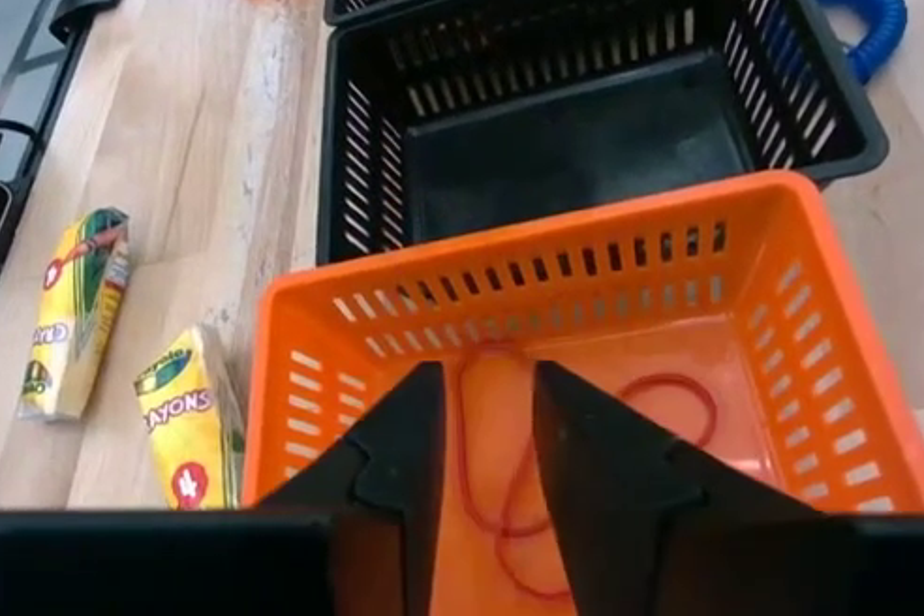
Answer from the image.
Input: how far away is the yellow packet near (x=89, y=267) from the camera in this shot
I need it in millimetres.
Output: 269 millimetres
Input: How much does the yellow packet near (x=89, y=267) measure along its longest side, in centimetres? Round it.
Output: 9 centimetres
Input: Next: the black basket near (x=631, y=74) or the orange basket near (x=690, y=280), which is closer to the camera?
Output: the orange basket
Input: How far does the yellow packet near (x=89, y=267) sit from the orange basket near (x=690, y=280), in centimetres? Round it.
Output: 25 centimetres
